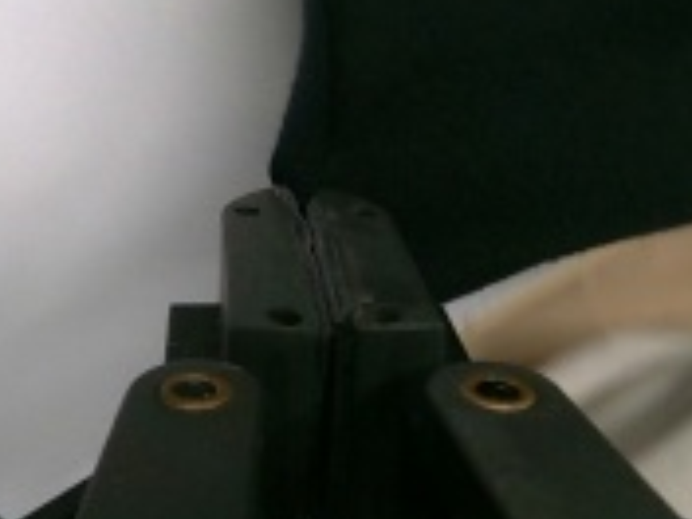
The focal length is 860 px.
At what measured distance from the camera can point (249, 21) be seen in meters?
0.257

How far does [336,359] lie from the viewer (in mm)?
90

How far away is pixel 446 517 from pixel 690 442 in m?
0.178

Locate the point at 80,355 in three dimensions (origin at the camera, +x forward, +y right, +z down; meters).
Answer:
(0.190, -0.061, 0.022)

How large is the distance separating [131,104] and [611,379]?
15.2 centimetres

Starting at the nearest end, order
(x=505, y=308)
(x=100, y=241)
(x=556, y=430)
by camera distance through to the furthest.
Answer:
(x=556, y=430) → (x=100, y=241) → (x=505, y=308)

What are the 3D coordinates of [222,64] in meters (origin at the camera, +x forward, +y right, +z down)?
(0.245, -0.036, -0.056)

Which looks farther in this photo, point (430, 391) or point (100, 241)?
point (100, 241)

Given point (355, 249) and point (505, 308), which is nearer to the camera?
point (355, 249)

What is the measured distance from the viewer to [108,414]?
18.7 centimetres

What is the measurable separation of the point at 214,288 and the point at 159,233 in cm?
2.0

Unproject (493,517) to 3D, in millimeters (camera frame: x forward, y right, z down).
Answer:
(65, 11, 19)

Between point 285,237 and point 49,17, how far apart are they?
6.03 inches

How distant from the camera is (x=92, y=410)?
18.6cm

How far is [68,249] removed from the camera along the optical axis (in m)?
0.200

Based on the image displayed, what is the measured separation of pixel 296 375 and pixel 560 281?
0.184 metres

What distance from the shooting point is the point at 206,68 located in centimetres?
24.2

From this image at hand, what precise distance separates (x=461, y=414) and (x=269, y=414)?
0.82 inches

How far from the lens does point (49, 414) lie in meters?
0.181

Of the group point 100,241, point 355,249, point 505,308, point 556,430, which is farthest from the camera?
point 505,308

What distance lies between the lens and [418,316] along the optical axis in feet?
0.288

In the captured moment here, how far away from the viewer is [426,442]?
0.262 ft
